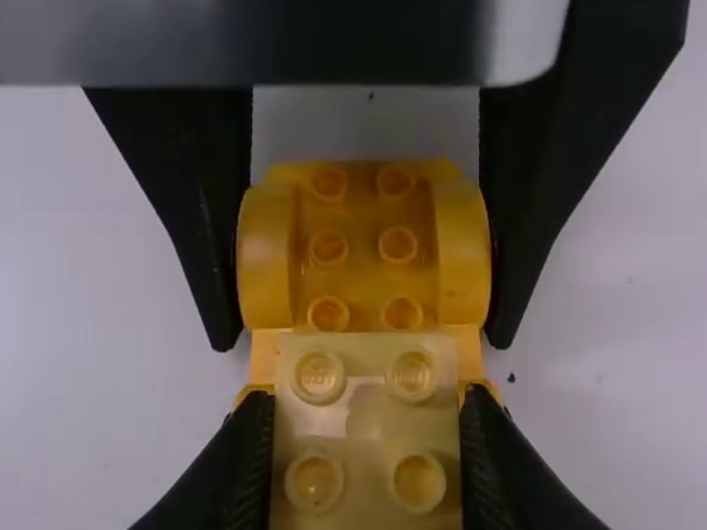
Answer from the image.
how much do i slide the jaws over and up or down so they're lined up on the pale block at <366, 439>

Shift 0.0cm right and 0.2cm down.

Please report the distance between the lens and the pale block at <366, 439>.

About 9.4cm from the camera.

